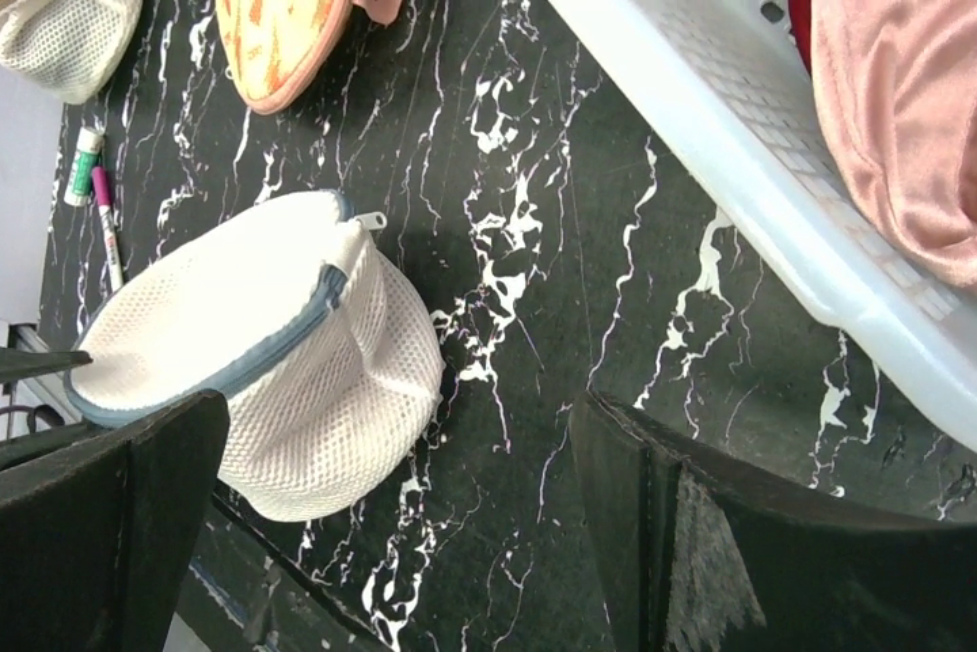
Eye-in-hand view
<question>In order to align with the laundry bag at pixel 274,315, should the arm translate left or right?</question>
<answer>left</answer>
<question>fingertips to the laundry bag at pixel 274,315, forward component along the gripper's axis only? (in centimetres)</question>
<answer>9.0 centimeters</answer>
<question>What distance lies between the white basket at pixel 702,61 and the tips of the gripper? (in centimetres)</question>
<answer>13.8 centimeters</answer>
